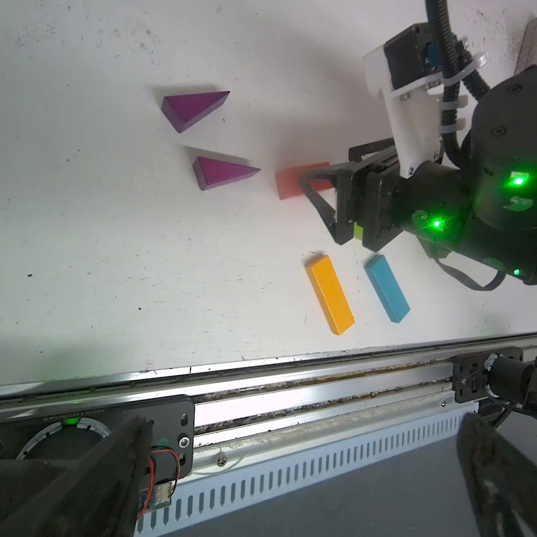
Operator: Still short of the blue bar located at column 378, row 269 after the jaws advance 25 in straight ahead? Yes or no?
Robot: No
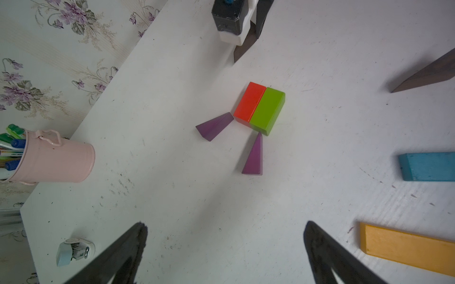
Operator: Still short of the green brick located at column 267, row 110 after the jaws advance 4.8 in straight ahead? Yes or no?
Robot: Yes
